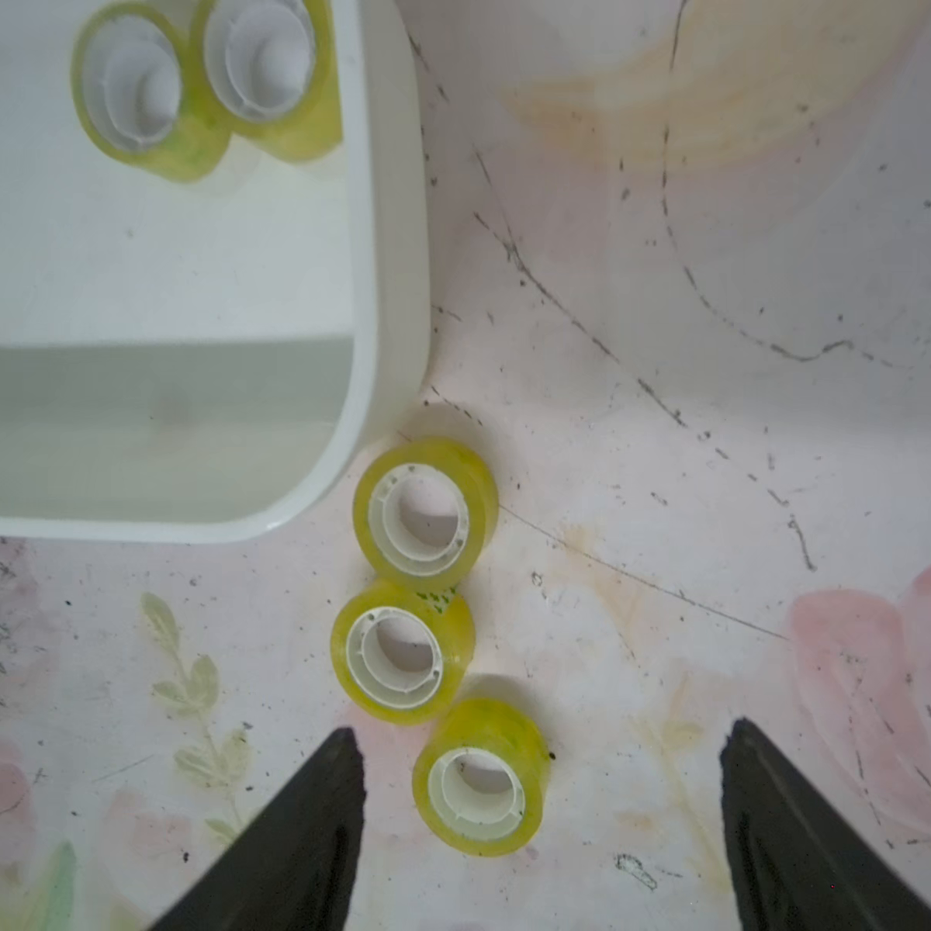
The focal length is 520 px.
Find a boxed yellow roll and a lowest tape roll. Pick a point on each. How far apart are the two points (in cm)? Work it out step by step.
Boxed yellow roll: at (262, 43), depth ~ 16.0 cm
Lowest tape roll: at (485, 816), depth ~ 19.4 cm
Offset in the image plane ~ 25.2 cm
Depth offset = 19.4 - 16.0 = 3.4 cm
Distance = sqrt(offset in the image plane**2 + depth offset**2) = sqrt(25.2**2 + 3.4**2) = 25.4 cm
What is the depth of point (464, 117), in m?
0.165
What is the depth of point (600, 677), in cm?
18.9
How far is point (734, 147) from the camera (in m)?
0.153
